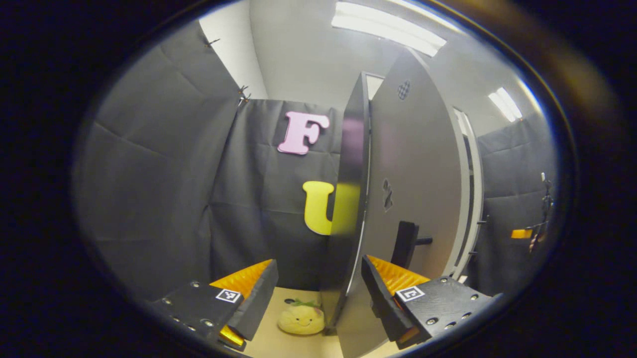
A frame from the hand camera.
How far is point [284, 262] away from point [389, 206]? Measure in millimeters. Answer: 805 mm
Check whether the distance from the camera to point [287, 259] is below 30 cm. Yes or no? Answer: no
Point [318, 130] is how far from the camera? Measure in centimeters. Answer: 98.2 cm
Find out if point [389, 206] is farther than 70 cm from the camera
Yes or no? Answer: no
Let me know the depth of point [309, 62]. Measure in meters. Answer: 1.501 m
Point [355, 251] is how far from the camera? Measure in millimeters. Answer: 353 mm
